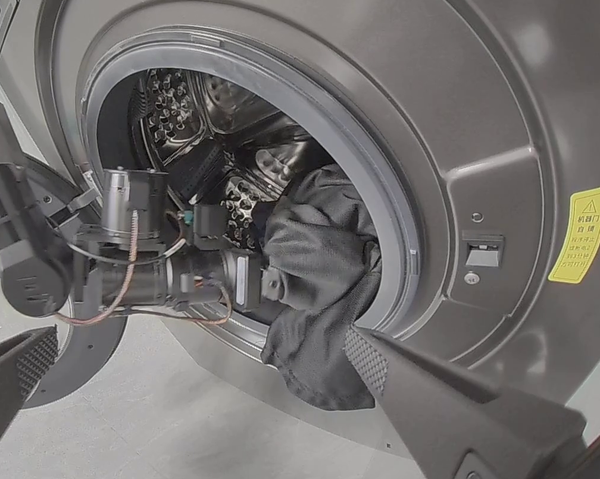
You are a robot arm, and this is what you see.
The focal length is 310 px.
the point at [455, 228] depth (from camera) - 6.5 in
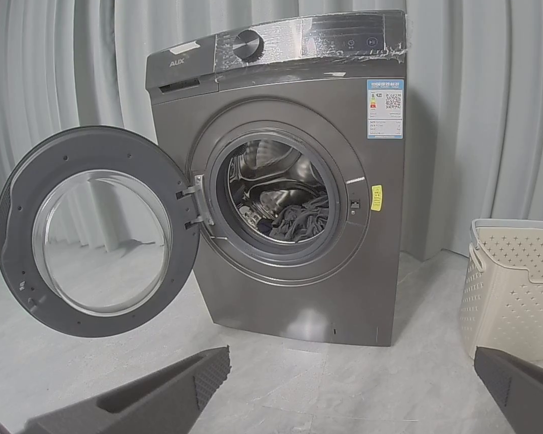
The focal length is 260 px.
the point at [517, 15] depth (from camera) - 20.7 in
